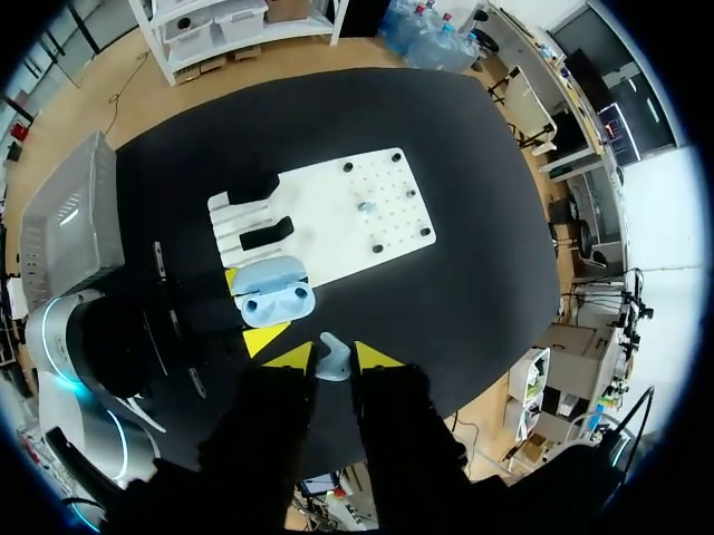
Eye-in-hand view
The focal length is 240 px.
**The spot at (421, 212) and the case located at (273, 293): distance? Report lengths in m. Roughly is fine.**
0.26 meters.

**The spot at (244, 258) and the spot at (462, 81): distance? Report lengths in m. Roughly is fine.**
0.61 meters.

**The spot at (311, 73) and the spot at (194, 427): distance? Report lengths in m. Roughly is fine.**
1.66 meters.

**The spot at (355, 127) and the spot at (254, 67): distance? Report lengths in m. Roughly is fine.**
1.36 meters.

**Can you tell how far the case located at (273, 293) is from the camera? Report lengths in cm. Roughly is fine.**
15 centimeters.

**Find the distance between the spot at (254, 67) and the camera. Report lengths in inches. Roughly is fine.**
41 inches.

